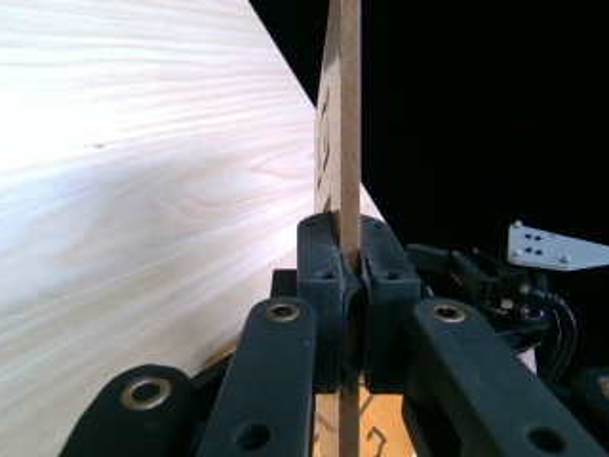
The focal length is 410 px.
Operator: Tell me the distance from the viewpoint to the panel at (345, 122). Roughly is fine.
Robot: 94 millimeters
Operator: Tell me the distance from the viewpoint to the spot at (375, 309). Roughly is fine.
Robot: 80 millimeters
Operator: Tell me the distance from the viewpoint to the spot at (451, 341). Roughly is fine.
Robot: 65 millimeters
